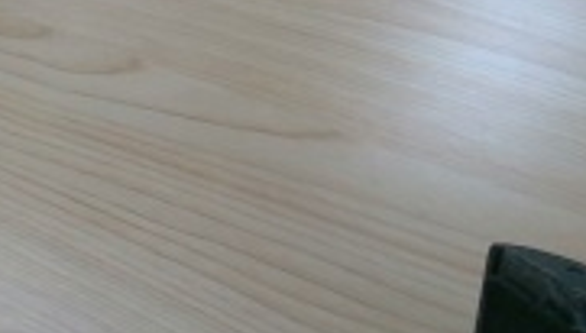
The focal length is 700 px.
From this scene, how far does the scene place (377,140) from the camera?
21.4 centimetres

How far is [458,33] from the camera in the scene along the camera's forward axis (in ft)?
0.808

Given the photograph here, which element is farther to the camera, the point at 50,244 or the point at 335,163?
the point at 335,163

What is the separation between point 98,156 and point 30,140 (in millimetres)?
21

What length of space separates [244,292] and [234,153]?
44mm

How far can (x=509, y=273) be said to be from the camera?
0.309 feet

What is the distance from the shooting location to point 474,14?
25.3 centimetres

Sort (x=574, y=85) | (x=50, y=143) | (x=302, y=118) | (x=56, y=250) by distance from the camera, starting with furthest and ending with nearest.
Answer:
1. (x=574, y=85)
2. (x=302, y=118)
3. (x=50, y=143)
4. (x=56, y=250)

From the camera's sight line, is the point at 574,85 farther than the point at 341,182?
Yes

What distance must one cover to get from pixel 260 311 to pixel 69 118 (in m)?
0.081

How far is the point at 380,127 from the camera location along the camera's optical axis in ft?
0.711

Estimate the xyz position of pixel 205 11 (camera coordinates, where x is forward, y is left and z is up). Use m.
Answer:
(0.237, 0.029, 0.051)

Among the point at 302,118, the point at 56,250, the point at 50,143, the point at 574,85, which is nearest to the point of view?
the point at 56,250

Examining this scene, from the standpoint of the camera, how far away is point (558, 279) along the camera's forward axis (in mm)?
89

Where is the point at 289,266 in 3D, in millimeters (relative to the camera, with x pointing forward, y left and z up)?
(182, 1, -26)

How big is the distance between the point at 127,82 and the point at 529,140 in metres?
0.118

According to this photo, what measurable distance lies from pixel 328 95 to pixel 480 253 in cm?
6.4

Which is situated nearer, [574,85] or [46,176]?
[46,176]

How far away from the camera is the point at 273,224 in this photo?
0.623 ft

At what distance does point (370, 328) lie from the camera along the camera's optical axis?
176mm

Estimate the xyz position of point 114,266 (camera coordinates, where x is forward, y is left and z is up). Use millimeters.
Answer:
(174, 45, -25)

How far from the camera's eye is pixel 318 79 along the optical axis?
8.88 inches

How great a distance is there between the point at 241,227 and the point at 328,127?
0.044 metres
